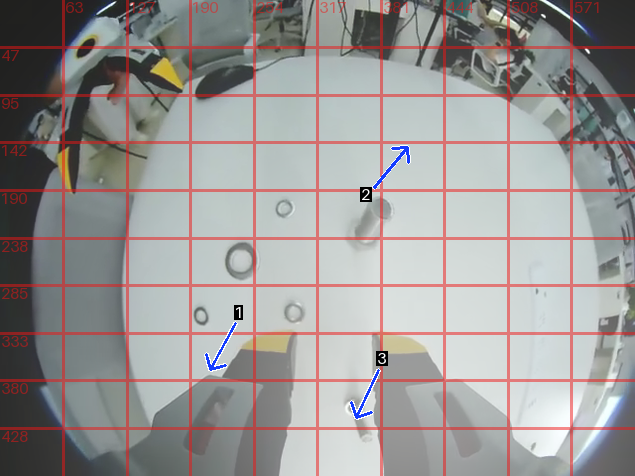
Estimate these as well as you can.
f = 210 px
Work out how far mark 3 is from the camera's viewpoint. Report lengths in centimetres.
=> About 15.0 centimeters
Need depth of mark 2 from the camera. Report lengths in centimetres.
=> About 23.3 centimeters
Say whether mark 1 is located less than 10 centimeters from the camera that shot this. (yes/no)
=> No
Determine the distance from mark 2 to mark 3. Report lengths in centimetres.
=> About 31.1 centimeters
